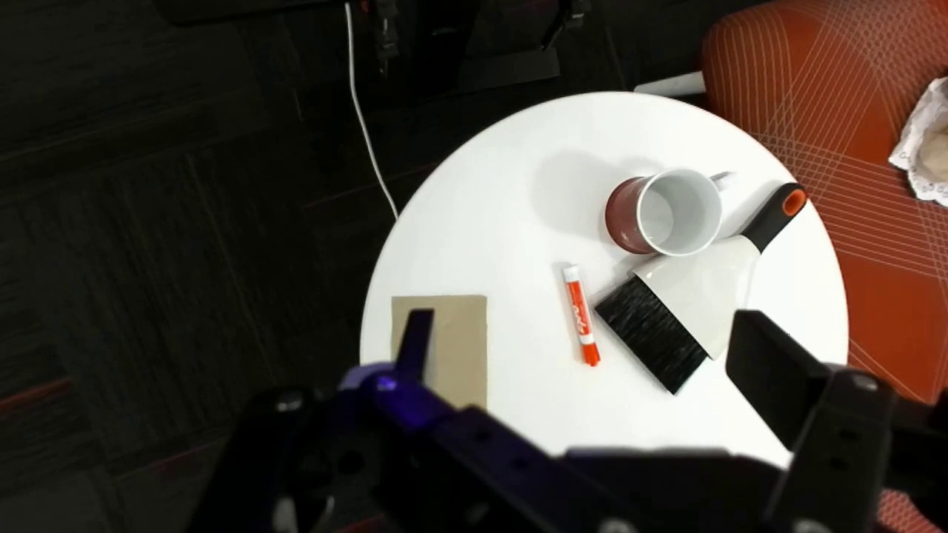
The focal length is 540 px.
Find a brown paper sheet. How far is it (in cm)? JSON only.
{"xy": [455, 371], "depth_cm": 61.8}
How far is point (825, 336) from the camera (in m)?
0.69
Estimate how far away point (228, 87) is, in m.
1.22
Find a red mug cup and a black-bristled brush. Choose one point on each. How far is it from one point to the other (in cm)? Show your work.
Red mug cup: pixel (663, 208), depth ≈ 63.9 cm
Black-bristled brush: pixel (669, 309), depth ≈ 62.5 cm
Offset across the image ≈ 11.8 cm
Depth offset = 63.9 - 62.5 = 1.4 cm
Total distance = sqrt(offset across the image^2 + depth offset^2) = sqrt(11.8^2 + 1.4^2) = 11.9 cm
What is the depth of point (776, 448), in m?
0.69
